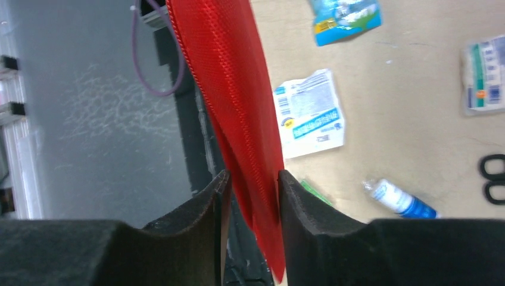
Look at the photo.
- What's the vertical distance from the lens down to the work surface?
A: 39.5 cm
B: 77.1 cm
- A
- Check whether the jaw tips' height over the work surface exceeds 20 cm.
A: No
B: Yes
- B
